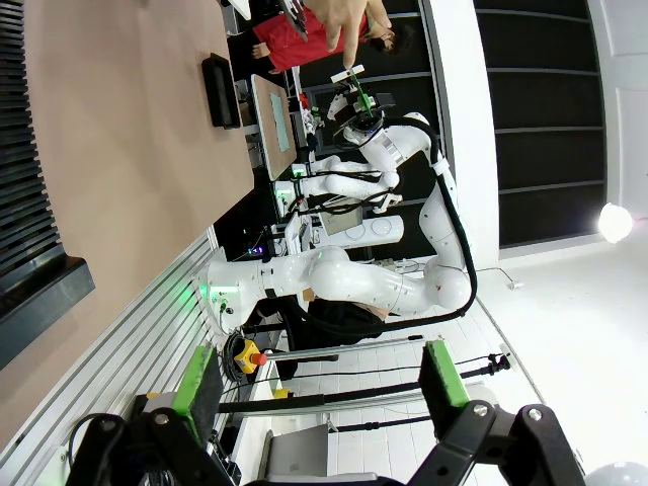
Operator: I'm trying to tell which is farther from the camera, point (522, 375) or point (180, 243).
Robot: point (522, 375)
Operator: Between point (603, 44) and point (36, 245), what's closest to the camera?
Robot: point (36, 245)
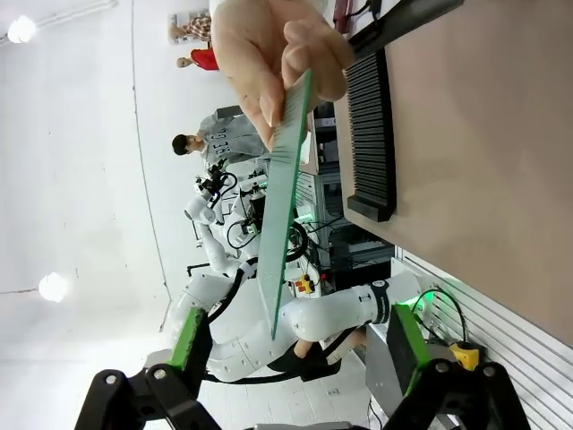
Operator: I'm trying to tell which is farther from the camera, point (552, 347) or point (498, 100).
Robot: point (552, 347)
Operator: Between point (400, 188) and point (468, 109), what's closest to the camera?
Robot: point (468, 109)
